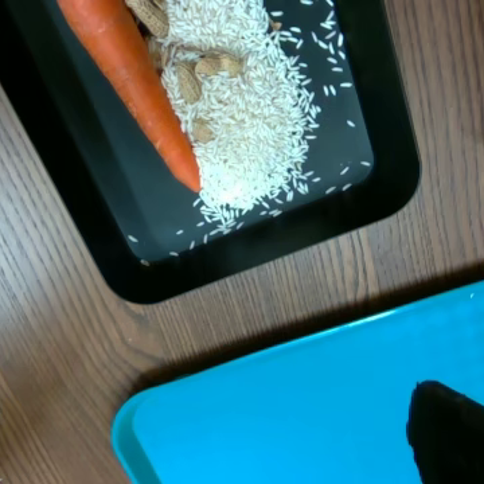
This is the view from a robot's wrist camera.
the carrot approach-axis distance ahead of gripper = 6.7 in.
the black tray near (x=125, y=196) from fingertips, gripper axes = 1.9 in left, 0.9 in down, 7.5 in forward.
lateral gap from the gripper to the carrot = 2.0 in left.
